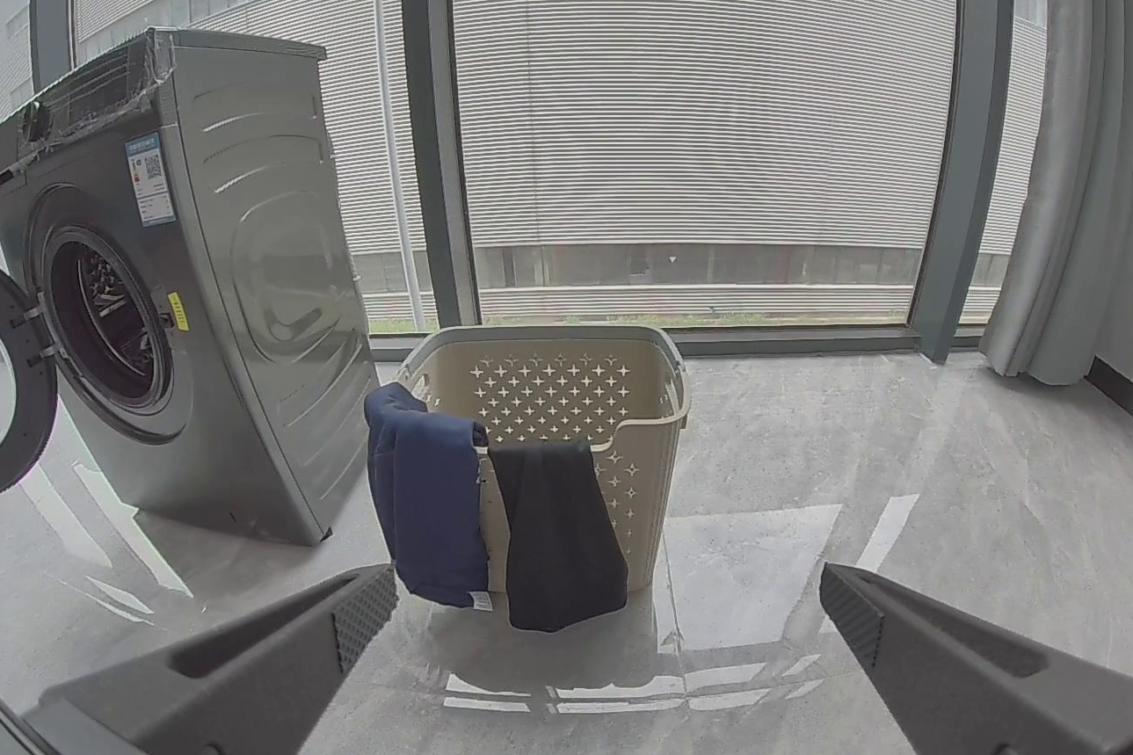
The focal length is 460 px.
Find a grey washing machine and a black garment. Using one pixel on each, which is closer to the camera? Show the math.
Grey washing machine: at (261, 244), depth ~ 58.6 cm
Black garment: at (557, 525), depth ~ 50.6 cm
Depths: 50.6 < 58.6
Answer: black garment
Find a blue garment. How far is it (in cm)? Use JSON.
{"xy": [436, 498], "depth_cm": 48.9}
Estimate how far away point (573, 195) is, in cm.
122.0
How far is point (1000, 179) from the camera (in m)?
1.10
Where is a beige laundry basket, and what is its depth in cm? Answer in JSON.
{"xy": [658, 393], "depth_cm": 70.7}
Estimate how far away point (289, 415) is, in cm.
65.7
